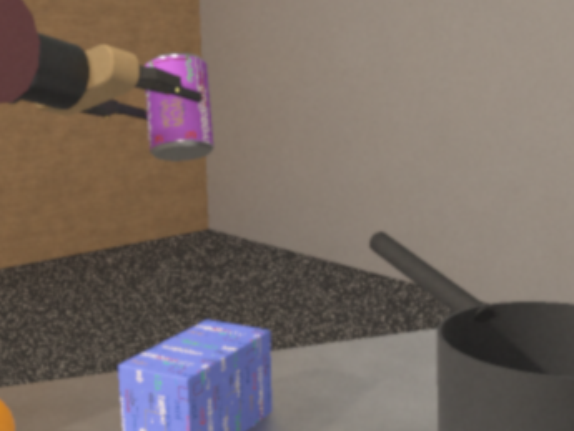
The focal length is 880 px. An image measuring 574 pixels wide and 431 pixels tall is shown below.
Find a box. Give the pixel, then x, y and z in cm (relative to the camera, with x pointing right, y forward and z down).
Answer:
(195,393), at (-6.8, 65.0, 13.3)

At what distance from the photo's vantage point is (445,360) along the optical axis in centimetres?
64.6

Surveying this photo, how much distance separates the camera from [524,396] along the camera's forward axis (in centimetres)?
59.1

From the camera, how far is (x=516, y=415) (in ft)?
1.957

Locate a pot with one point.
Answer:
(523, 411)

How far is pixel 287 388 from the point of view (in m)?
0.808

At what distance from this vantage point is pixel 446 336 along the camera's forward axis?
70.2cm

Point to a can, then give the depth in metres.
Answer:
(180, 115), 0.995 metres
